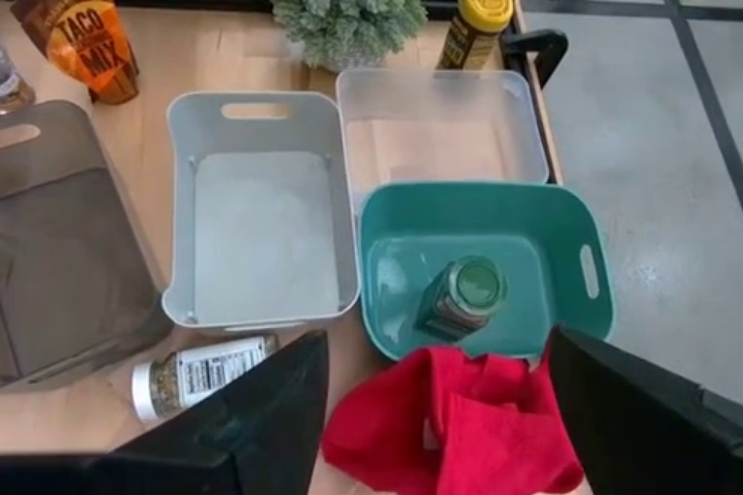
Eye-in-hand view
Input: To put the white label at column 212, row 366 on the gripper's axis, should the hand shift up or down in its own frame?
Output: down
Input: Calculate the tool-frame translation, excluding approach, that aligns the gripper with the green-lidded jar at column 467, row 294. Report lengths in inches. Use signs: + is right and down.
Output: (1.7, 3.1)
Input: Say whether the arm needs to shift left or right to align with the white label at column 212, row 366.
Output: left
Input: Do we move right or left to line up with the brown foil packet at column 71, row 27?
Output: left
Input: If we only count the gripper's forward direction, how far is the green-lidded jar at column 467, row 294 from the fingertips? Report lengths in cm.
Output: 21.8
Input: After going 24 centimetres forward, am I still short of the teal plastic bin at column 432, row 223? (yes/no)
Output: yes
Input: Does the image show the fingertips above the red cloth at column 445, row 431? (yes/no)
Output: yes
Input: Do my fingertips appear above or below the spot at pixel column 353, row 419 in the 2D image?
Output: above
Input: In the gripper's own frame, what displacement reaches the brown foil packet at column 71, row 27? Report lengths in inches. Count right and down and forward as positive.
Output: (-10.6, -4.1, 13.4)
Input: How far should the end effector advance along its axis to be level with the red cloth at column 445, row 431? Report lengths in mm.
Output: 172
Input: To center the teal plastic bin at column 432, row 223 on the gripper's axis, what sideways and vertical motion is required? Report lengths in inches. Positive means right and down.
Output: (1.1, 2.5)
